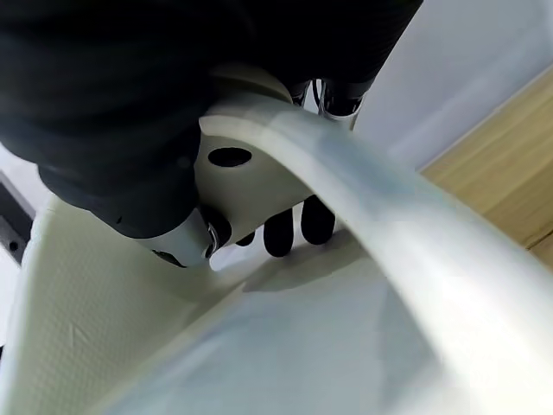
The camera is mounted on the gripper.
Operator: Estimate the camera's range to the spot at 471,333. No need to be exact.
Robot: 0.04 metres
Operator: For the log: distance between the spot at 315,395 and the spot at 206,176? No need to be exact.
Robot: 0.08 metres
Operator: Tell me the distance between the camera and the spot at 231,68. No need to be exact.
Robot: 0.07 metres
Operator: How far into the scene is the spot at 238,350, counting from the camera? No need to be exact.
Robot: 0.11 metres
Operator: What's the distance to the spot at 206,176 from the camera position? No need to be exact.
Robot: 0.09 metres
